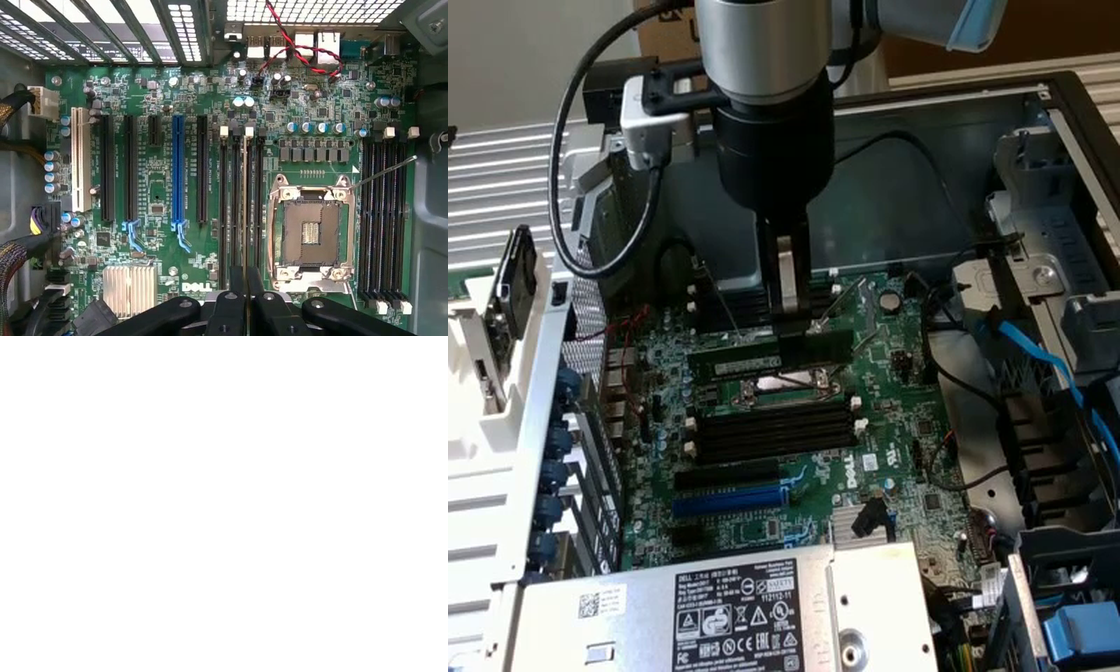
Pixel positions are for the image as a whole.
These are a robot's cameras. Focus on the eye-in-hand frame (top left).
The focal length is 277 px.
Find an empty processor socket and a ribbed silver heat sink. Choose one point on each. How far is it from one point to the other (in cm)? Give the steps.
Empty processor socket: at (311, 234), depth ~ 24.4 cm
Ribbed silver heat sink: at (129, 287), depth ~ 23.9 cm
Offset in the image plane ~ 16.6 cm
Depth offset = 24.4 - 23.9 = 0.5 cm
Straight-line distance = sqrt(offset in the image plane**2 + depth offset**2) = sqrt(16.6**2 + 0.5**2) = 16.6 cm
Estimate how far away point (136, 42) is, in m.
0.24
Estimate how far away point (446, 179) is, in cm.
21.5
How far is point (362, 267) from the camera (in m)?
0.24
